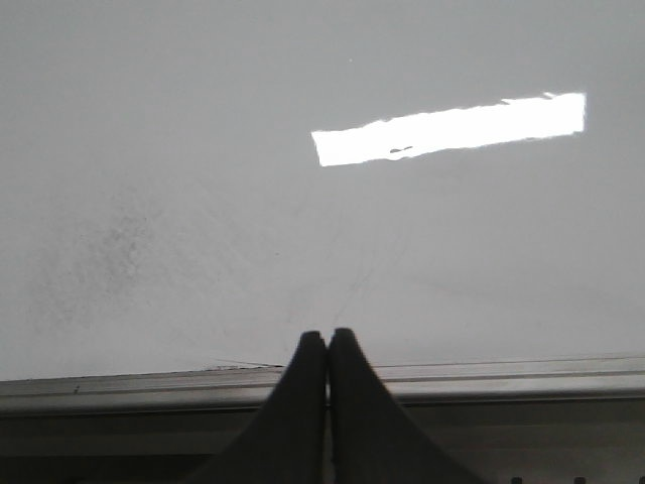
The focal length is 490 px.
Operator: camera to the surface at <130, 43> distance pls
[cm] Round it. Tell me briefly.
Robot: Approximately 39 centimeters.
Operator: the depth at the surface at <575, 83> in cm? Round it. Answer in a sentence.
Robot: That's 30 centimeters.
Operator: How far into the scene is the surface at <355, 32>, counting from the camera in cm? Round it. Tell me briefly.
Robot: Somewhere near 35 centimeters.
Operator: Need to know how much deeper the surface at <169, 113> is than the surface at <575, 67>. [cm] Round it. Answer in a sentence.
Robot: It's 6 centimeters deeper.
Operator: The surface at <173, 285> — depth in cm? Round it. Answer in a sentence.
Robot: Its depth is about 32 centimeters.
Operator: How far is the surface at <228, 215> from where the picture was taken in cm? Round it. Tell me briefly.
Robot: 33 centimeters from the camera.
